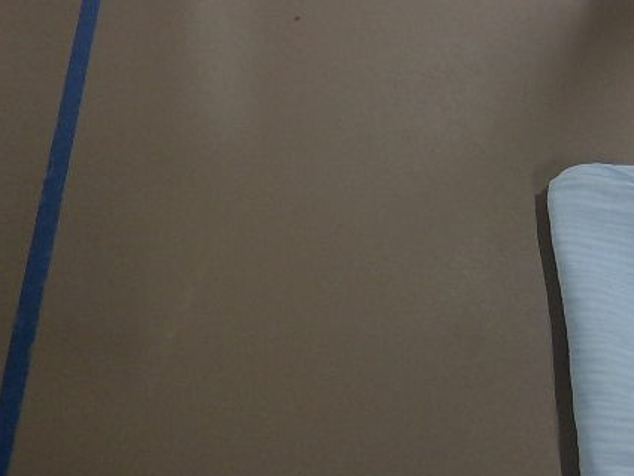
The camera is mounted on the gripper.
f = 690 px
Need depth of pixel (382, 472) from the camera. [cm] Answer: 33.2 centimetres.
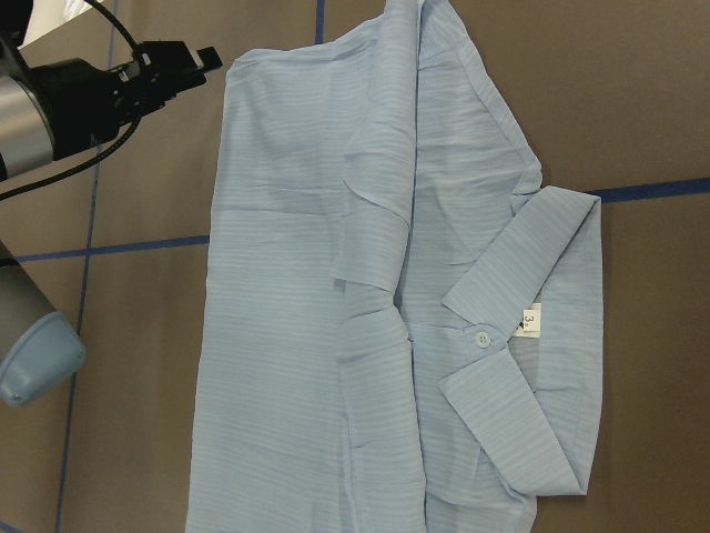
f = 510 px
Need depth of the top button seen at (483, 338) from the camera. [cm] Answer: 39.1 centimetres.
